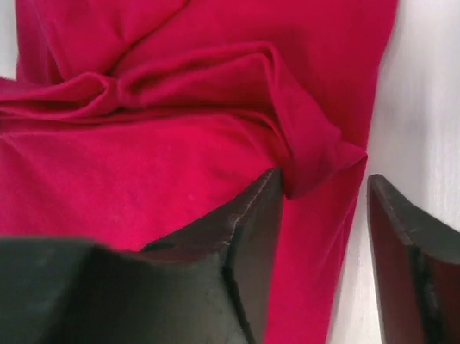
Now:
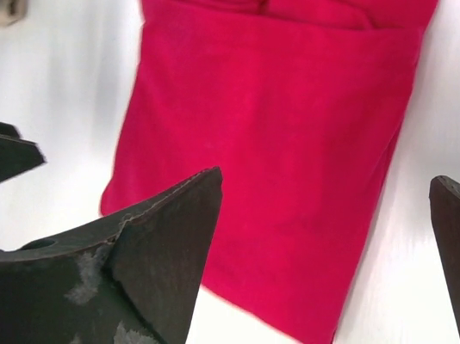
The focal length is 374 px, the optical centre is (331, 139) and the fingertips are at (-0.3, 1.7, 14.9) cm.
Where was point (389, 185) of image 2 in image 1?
[352, 245]
